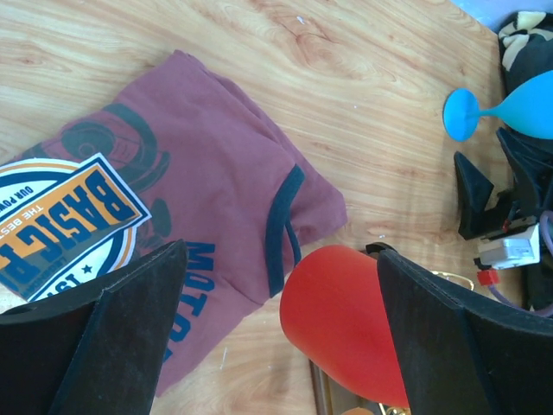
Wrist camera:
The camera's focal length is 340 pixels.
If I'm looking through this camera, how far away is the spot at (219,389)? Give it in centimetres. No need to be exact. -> 33 cm
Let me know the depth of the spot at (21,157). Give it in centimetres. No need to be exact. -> 23 cm
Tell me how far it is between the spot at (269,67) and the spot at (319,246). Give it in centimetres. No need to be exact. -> 20 cm
